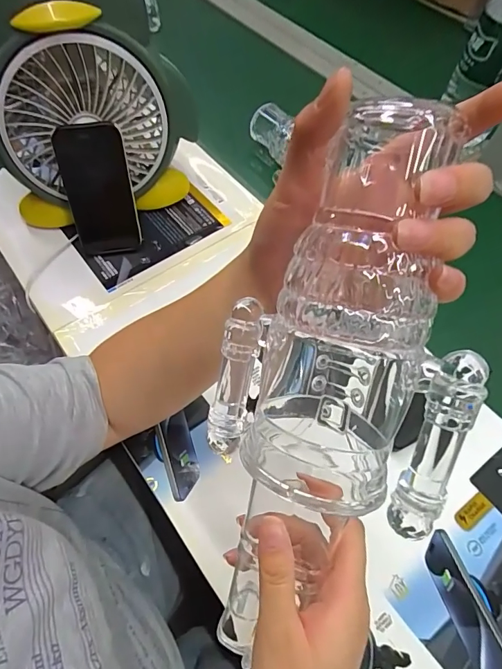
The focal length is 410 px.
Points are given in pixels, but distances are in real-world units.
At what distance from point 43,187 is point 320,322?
0.46m

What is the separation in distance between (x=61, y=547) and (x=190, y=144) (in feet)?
1.59

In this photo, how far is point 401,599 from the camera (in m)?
0.36

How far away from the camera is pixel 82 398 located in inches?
12.92

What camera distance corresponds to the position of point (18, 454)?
0.28 m

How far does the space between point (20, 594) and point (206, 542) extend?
0.545 ft

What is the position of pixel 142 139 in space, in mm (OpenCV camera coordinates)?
(-137, -235, 506)

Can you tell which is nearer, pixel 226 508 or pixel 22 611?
pixel 22 611

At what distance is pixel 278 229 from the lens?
21.8 cm

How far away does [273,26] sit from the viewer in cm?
105.6

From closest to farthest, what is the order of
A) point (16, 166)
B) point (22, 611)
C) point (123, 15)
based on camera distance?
1. point (22, 611)
2. point (123, 15)
3. point (16, 166)

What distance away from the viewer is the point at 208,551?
14.50 inches

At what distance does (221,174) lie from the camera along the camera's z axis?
59.8 cm

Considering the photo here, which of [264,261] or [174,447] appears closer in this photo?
[264,261]

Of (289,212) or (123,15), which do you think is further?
(123,15)

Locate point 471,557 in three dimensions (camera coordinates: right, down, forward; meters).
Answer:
(0.195, 0.204, 0.388)

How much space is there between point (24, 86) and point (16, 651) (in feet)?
1.63

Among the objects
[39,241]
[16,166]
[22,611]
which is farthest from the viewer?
[39,241]

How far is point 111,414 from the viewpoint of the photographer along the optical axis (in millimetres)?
343

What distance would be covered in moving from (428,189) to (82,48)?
42.8cm

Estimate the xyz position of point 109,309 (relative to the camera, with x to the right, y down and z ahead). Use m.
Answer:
(-0.179, -0.029, 0.498)

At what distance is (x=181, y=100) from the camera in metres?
0.50

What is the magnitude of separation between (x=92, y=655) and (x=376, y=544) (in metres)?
0.25
